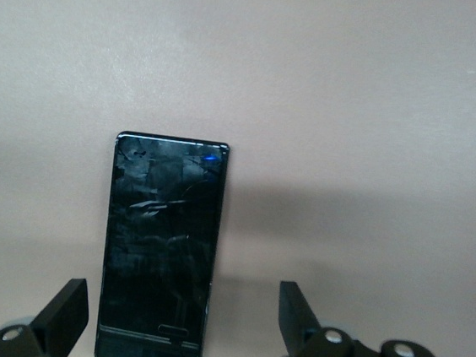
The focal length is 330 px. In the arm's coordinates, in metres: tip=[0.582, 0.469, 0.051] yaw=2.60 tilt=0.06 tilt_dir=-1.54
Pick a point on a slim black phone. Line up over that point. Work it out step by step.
Slim black phone: pixel (162, 249)
Where the gripper would land: (192, 259)
Offset right in the image ≈ -0.019 m
Offset up in the image ≈ 0.006 m
Image right, in the arm's axes = (cos(yaw), sin(yaw)) = (cos(2.60), sin(2.60)) = (-0.857, 0.516)
Image up, in the arm's axes = (-sin(yaw), cos(yaw)) = (-0.516, -0.857)
Move = offset right × image right + offset up × image up = -0.019 × (-0.857, 0.516) + 0.006 × (-0.516, -0.857) = (0.013, -0.015) m
Goal = tip + move = (0.582, 0.469) + (0.013, -0.015) = (0.595, 0.454) m
Length of the move = √(0.013² + (-0.015)²) = 0.01985 m
Lined up before the move (within 0.02 m)? 0.01985 < 0.02, so yes
